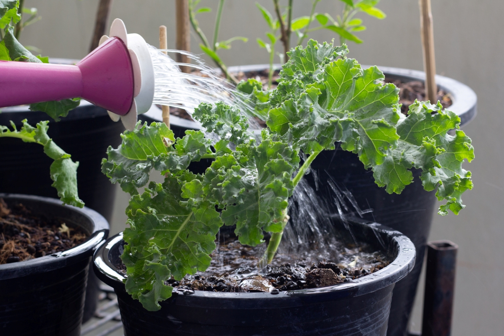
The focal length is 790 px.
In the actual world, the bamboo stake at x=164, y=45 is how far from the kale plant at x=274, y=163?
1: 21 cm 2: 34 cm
1: 21 cm
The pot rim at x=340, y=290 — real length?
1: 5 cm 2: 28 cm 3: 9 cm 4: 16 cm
2: 28 cm
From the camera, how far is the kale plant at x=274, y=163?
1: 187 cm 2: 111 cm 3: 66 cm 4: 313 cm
3: 66 cm
